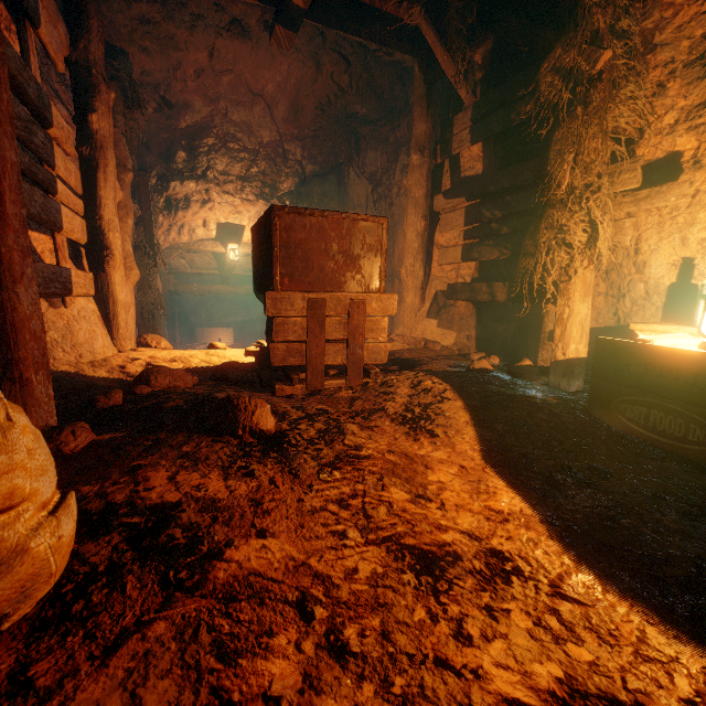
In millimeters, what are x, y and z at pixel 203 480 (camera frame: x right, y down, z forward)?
(-658, 561, 1555)

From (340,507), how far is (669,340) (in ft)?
7.44

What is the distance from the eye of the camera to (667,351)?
2.03 m

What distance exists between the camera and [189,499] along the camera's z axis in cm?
142

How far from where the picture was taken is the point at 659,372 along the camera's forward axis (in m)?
2.08

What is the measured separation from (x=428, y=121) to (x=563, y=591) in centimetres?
583

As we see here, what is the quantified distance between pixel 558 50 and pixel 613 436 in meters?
3.27

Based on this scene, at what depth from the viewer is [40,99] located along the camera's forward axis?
8.60 ft

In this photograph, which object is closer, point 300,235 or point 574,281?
point 300,235

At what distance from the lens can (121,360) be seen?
3.70 m

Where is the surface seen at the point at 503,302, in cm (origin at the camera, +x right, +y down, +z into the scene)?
(204, -68, 479)

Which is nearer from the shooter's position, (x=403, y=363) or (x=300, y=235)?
(x=300, y=235)

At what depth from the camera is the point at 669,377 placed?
2.03 meters

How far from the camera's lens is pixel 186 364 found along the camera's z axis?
12.6 feet

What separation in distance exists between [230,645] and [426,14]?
594 centimetres

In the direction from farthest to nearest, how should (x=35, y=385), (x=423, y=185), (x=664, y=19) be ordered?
(x=423, y=185)
(x=664, y=19)
(x=35, y=385)

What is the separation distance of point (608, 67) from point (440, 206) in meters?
2.57

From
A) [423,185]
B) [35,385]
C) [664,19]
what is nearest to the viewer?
[35,385]

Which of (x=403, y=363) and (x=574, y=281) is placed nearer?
(x=574, y=281)

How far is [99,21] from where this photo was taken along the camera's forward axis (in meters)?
3.60

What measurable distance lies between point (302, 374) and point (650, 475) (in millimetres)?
2551

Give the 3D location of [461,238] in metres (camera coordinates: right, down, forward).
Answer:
(1.53, -1.61, 4.98)

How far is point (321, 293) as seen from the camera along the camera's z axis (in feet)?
9.62
